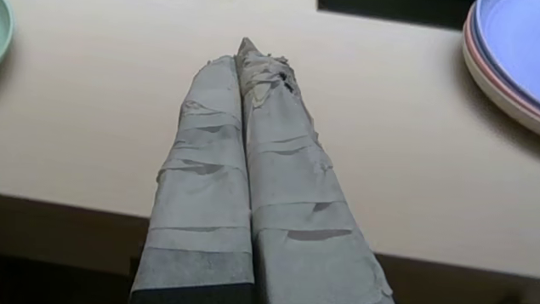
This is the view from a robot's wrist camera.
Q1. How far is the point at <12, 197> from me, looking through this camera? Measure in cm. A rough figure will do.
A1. 33 centimeters

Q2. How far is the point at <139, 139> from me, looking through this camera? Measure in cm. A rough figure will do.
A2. 38 centimeters

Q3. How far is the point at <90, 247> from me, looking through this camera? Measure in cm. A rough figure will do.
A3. 37 centimeters

